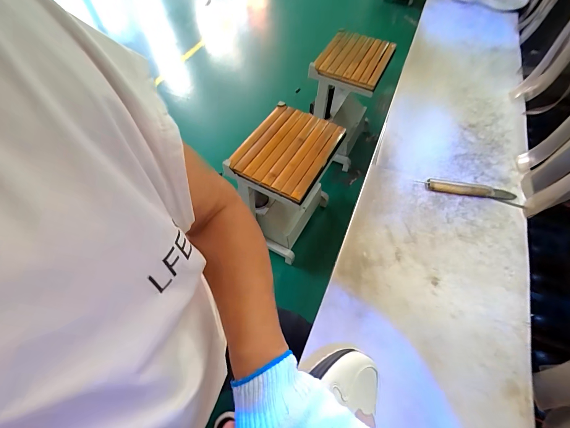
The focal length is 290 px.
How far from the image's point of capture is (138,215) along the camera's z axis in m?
0.233

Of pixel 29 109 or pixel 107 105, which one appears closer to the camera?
pixel 29 109

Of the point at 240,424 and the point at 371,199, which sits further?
the point at 371,199

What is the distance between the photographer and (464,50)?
0.872 meters

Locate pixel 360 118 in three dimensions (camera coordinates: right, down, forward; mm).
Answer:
(402, -510, 1543)

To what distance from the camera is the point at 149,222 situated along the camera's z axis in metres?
0.244

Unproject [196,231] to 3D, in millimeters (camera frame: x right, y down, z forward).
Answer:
(-110, 22, 358)

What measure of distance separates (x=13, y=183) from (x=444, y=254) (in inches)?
21.29

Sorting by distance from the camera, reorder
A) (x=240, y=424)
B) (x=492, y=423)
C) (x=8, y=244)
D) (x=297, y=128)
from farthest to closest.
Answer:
(x=297, y=128) → (x=492, y=423) → (x=240, y=424) → (x=8, y=244)

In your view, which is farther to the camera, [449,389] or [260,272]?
[449,389]

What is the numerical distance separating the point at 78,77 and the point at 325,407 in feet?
1.093

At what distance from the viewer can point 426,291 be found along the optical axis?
454 mm

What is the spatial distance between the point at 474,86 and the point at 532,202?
39.2 cm

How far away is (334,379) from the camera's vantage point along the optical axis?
1.050 feet

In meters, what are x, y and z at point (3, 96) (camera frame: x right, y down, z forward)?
(-0.152, -0.064, 0.156)

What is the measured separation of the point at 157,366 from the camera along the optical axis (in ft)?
0.832

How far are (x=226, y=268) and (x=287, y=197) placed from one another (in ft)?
1.822

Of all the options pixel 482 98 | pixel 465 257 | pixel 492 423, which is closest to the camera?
pixel 492 423

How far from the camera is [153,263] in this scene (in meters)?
0.248

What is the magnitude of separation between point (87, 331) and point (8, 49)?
0.173 meters

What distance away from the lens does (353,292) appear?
45.0cm

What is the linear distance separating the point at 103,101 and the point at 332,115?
1.370 metres

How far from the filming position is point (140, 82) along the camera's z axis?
23.4cm
